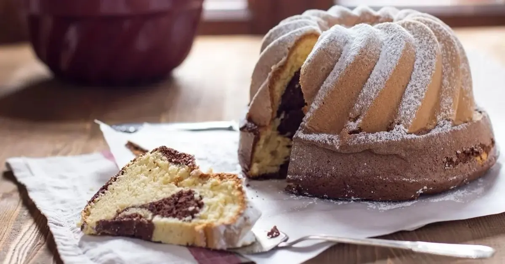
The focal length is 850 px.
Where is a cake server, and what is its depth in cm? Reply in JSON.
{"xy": [408, 246], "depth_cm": 63.3}
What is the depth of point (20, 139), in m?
0.955
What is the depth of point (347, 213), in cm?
70.5
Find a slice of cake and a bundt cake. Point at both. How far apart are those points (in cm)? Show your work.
Slice of cake: pixel (171, 203), depth ≈ 67.7 cm
Bundt cake: pixel (363, 106), depth ≈ 71.8 cm
Difference in the image plane ≈ 17.6 cm
Depth difference = 71.8 - 67.7 = 4.1 cm
Distance = √(difference in the image plane² + depth difference²) = √(17.6² + 4.1²) = 18.1 cm
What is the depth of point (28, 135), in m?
0.971
